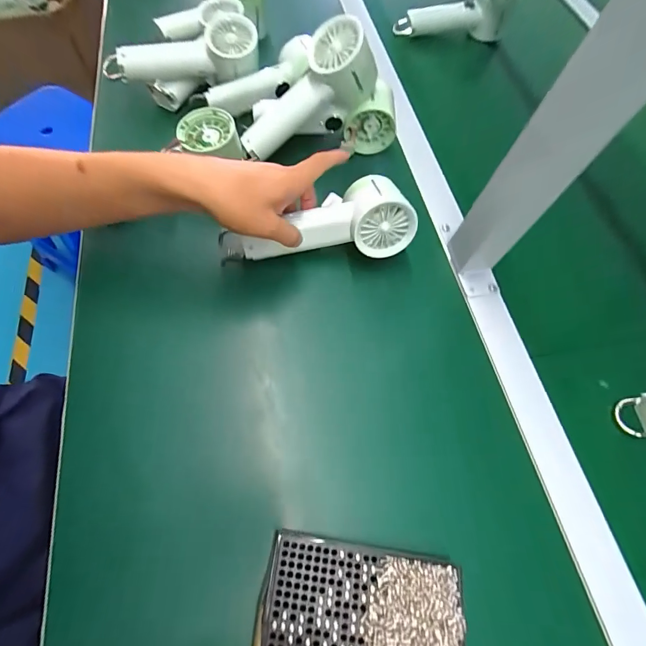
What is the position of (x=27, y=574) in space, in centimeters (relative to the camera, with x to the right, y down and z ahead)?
(-25.3, 21.5, 31.0)

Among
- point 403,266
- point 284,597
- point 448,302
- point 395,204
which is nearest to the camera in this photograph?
point 284,597

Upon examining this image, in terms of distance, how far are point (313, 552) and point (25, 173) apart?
37.6 cm

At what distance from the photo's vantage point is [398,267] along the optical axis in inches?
16.00

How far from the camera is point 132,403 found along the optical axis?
18.15 inches

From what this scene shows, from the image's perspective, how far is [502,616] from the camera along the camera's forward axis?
0.439 metres

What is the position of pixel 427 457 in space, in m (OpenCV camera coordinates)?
(0.135, 0.176, 0.507)

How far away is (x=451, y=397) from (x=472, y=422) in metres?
0.041

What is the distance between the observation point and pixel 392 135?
46.5 centimetres

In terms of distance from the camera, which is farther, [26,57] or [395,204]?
[26,57]

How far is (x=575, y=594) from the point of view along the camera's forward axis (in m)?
0.427

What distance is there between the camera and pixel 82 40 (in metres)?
1.016

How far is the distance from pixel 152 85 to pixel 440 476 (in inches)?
24.36

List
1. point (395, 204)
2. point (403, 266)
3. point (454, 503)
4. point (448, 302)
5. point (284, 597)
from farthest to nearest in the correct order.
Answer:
point (454, 503), point (448, 302), point (403, 266), point (395, 204), point (284, 597)

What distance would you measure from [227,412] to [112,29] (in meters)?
0.978

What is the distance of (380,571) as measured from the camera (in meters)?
0.285

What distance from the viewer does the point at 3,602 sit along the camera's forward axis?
0.295m

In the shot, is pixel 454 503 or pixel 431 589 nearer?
pixel 431 589

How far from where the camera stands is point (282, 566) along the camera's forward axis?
278mm

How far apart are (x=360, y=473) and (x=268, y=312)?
0.822 feet

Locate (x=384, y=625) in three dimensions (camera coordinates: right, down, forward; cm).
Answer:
(4.2, 21.0, 27.0)

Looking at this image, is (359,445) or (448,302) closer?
(448,302)

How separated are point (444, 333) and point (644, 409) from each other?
0.631 feet
